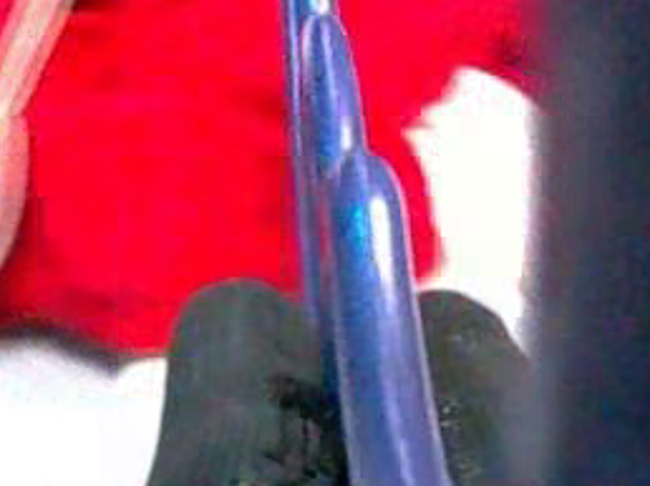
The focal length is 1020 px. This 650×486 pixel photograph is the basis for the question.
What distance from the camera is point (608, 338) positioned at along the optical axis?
0.069 metres

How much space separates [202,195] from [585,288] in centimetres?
32.0

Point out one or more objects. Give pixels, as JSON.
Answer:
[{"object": "blue bar", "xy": [321, 49]}]

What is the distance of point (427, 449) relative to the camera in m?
0.069

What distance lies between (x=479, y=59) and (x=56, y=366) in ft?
1.007

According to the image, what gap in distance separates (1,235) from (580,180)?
301mm

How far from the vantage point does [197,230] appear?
0.374m

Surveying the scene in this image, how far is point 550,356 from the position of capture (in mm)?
75

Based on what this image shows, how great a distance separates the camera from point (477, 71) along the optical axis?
55.3 cm

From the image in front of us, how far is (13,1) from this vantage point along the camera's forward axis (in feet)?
1.378

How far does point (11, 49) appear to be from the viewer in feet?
1.305

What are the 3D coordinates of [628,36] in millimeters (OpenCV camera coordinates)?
(19, -13, 65)

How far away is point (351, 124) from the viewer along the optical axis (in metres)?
0.104

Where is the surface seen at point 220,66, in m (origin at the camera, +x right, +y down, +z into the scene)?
(-0.045, -0.076, 0.440)
